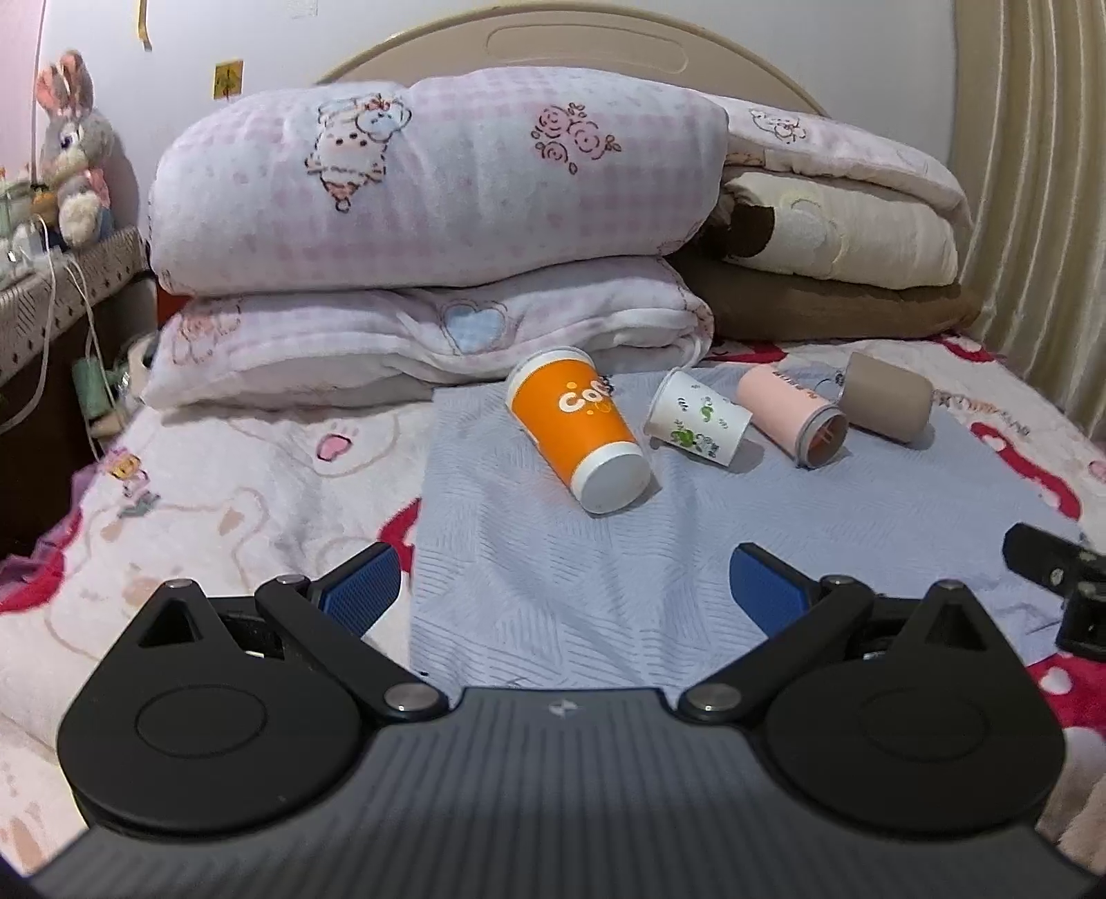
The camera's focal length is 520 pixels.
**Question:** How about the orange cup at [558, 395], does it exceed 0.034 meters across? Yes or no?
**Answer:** Yes

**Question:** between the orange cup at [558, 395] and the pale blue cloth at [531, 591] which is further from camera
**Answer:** The orange cup

